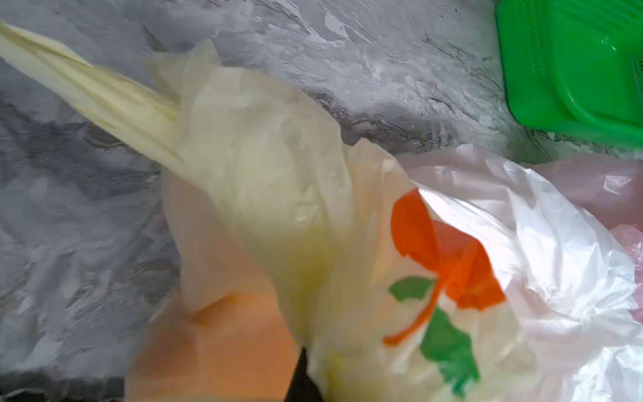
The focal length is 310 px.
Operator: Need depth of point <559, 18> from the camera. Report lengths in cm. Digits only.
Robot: 47.9
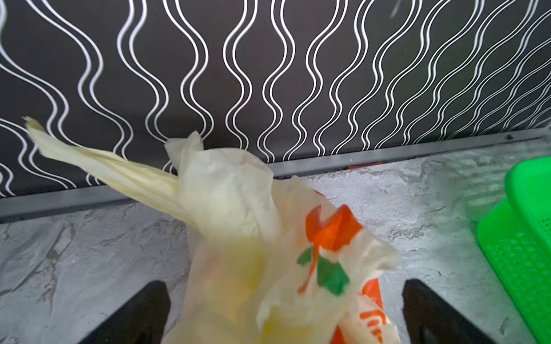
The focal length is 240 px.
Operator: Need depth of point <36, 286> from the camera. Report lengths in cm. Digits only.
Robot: 23.9
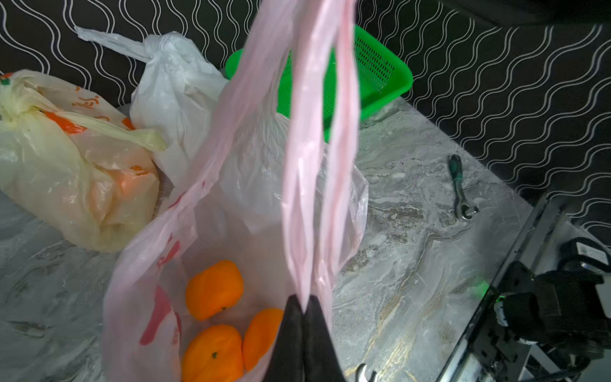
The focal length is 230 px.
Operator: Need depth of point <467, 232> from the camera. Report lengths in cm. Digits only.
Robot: 47.2
